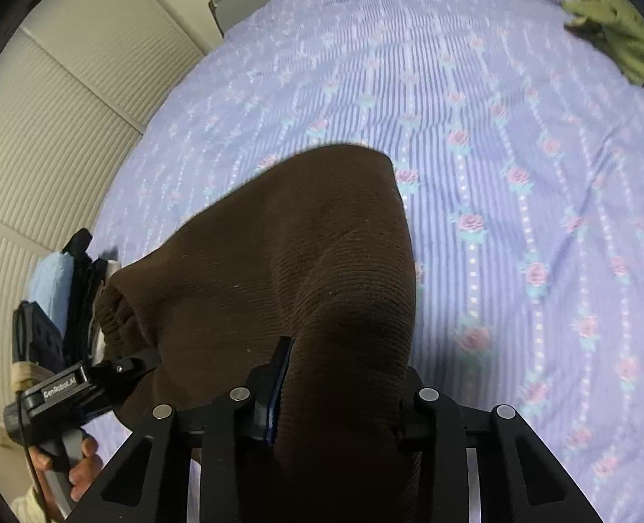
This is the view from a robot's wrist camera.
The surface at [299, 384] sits 0.074 metres from the camera.
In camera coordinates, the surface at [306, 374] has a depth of 0.075 metres.
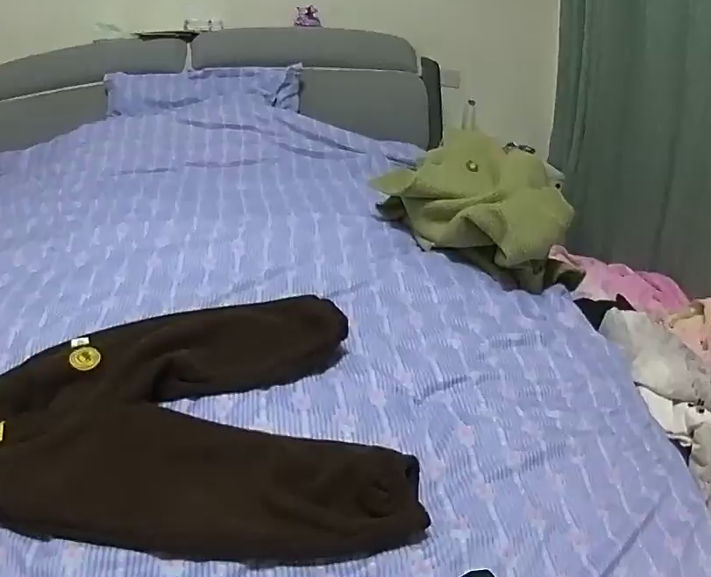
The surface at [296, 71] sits 1.818 metres from the camera.
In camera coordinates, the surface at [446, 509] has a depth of 0.543 metres.
